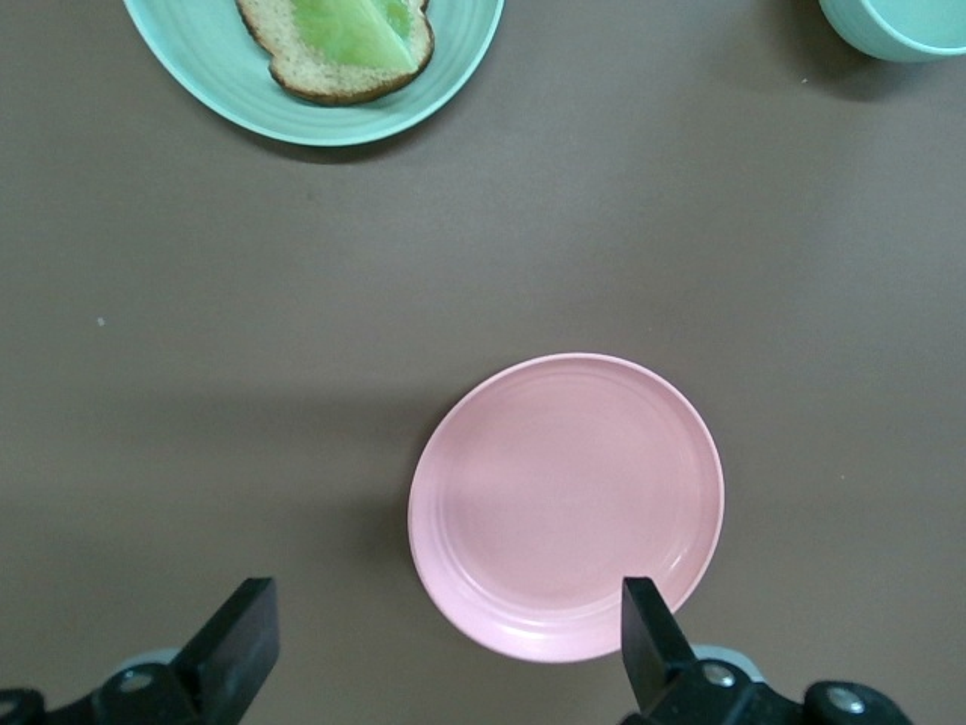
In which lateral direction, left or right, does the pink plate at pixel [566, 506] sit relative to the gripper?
right
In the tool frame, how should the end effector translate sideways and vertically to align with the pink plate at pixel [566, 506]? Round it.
right 2 inches, then down 2 inches
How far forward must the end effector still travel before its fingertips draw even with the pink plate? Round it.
8 inches
